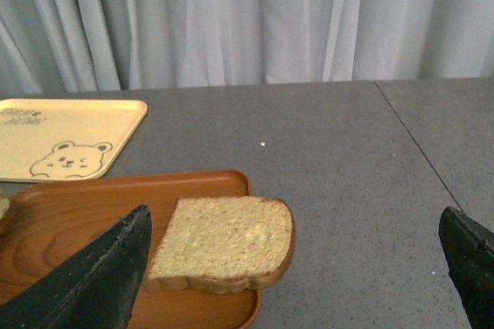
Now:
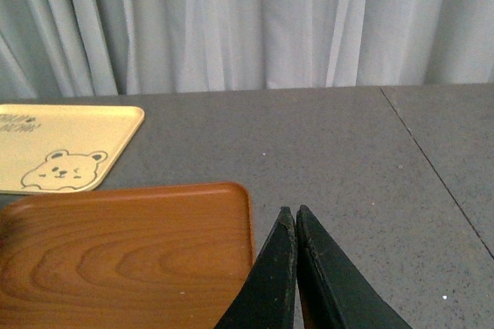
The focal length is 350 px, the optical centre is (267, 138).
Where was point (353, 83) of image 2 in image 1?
[349, 78]
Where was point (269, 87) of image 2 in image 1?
[268, 81]
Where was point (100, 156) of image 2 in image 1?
[105, 147]
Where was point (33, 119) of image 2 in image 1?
[39, 113]
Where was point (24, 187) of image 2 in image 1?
[32, 176]
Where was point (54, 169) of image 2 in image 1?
[61, 159]
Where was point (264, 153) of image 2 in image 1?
[263, 143]
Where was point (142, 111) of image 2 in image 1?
[145, 105]
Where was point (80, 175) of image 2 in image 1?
[86, 164]
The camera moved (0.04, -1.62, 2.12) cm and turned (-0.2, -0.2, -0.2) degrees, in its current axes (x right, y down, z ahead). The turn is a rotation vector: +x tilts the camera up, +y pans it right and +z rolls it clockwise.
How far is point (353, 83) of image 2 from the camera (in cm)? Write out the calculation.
In image 1: (349, 78)
Lens distortion: small
Corrected for the turn = (349, 78) rotated by (0.2, 0.2, 0.2) degrees = (351, 77)
Shift in y = 77 − 83 = -6 px, too small to triangulate
Depth ≈ 69.9 cm
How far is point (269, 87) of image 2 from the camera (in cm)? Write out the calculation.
In image 1: (268, 81)
Lens distortion: small
Corrected for the turn = (268, 81) rotated by (0.2, 0.2, 0.2) degrees = (269, 80)
Shift in y = 80 − 87 = -7 px, too small to triangulate
Depth ≈ 70.8 cm
